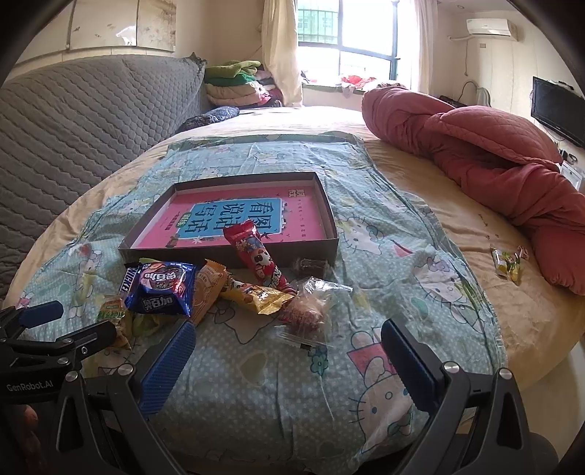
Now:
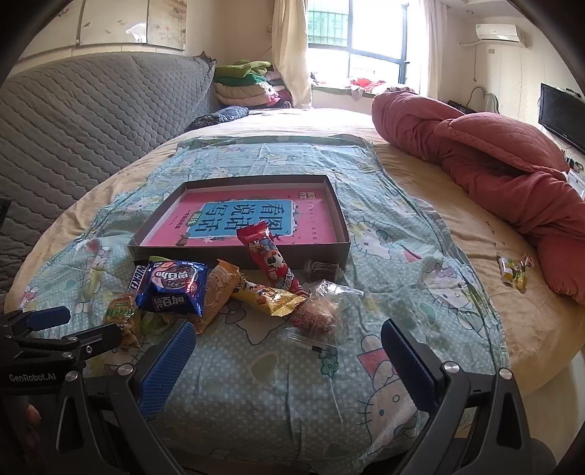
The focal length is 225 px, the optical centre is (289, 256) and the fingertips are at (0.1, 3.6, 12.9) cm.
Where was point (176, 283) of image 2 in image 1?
[164, 284]
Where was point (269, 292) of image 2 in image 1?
[256, 290]
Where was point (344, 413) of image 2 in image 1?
[335, 411]
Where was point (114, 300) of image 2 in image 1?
[106, 303]
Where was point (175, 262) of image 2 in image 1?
[163, 263]
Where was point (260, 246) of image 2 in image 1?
[246, 244]
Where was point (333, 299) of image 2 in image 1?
[320, 296]
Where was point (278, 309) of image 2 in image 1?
[264, 307]
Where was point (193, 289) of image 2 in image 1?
[182, 289]
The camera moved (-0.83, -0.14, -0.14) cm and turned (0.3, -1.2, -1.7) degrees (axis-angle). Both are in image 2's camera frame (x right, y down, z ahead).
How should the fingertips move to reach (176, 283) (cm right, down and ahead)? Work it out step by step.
Match in image 1: (164, 284)
Lens distortion: too large to triangulate
Estimated depth: about 19.5 cm
Right of the camera: about -10.8 cm
Down from the camera: about 2.6 cm
Offset = (right, down, depth) - fingertips = (-10.8, 2.6, 19.5) - (0.1, 3.6, 12.9) = (-10.9, -1.0, 6.6) cm
Would closing now pinch that exact spot? no
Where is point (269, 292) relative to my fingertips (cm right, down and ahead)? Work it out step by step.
Match in image 1: (256, 290)
Lens distortion: small
Without the rotation = (256, 290) rotated by (-0.3, 1.2, 1.7) degrees = (260, 290)
Shift in x = 260 - 269 = -9 px, too small to triangulate
Estimated depth: about 20.1 cm
Right of the camera = (x - centre x) * depth / focal length = (269 - 289) * 20.1 / 225 = -1.8 cm
Down from the camera = (y - centre y) * depth / focal length = (292 - 256) * 20.1 / 225 = 3.2 cm
Offset = (right, down, depth) - fingertips = (-1.8, 3.2, 20.1) - (0.1, 3.6, 12.9) = (-1.9, -0.4, 7.2) cm
Would closing now pinch that exact spot? no
